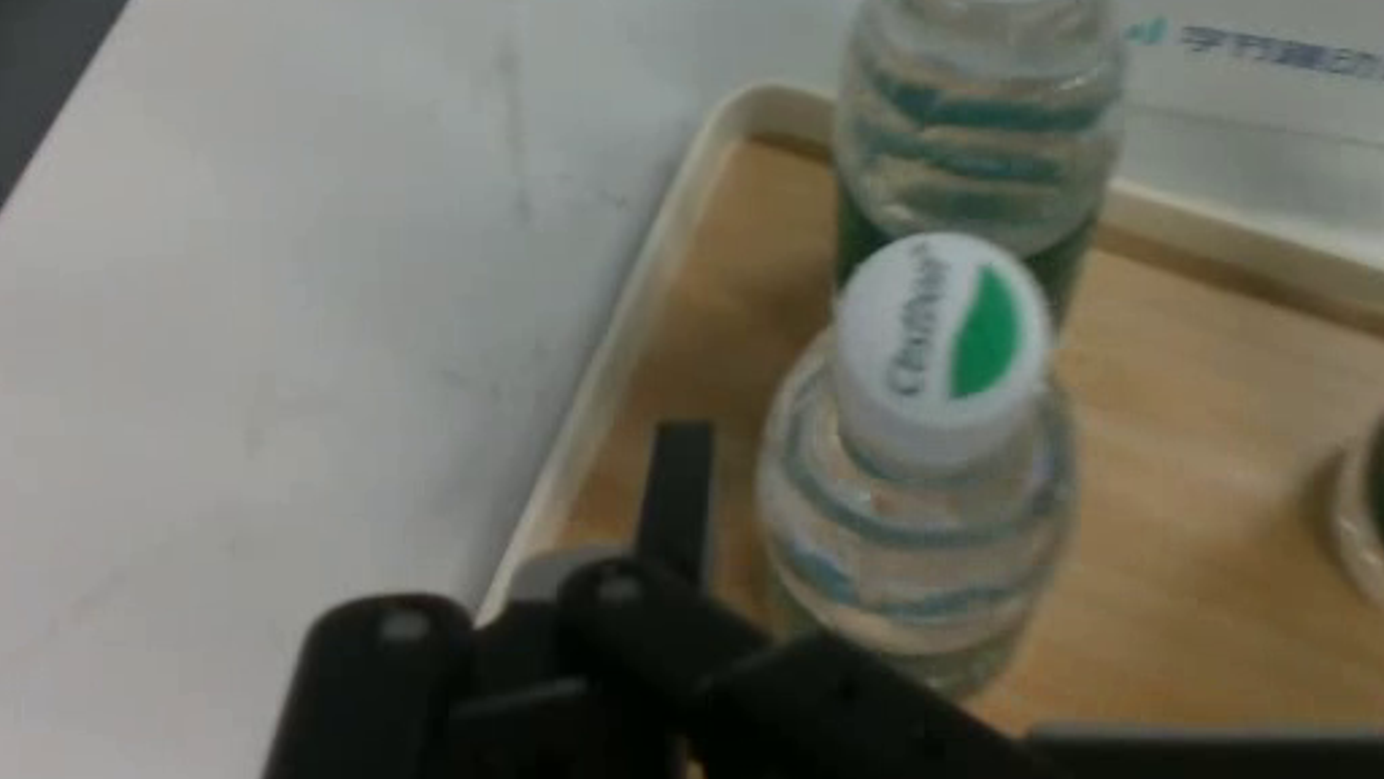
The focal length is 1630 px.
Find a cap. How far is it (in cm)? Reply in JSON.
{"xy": [942, 312], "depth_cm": 24.1}
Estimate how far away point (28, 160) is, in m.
0.465
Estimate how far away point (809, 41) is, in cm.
47.2
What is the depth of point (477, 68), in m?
0.471
